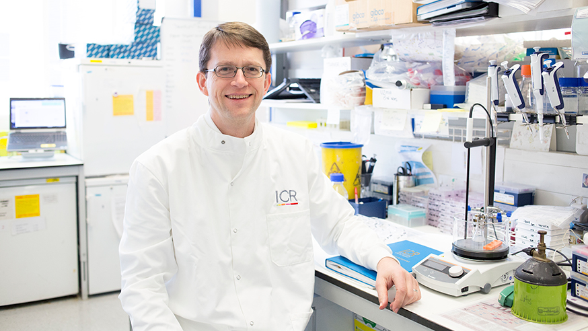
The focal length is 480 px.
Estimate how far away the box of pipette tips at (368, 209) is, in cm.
224.2
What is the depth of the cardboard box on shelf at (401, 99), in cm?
202.1
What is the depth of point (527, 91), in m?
1.542
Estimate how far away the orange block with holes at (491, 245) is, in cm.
146.7
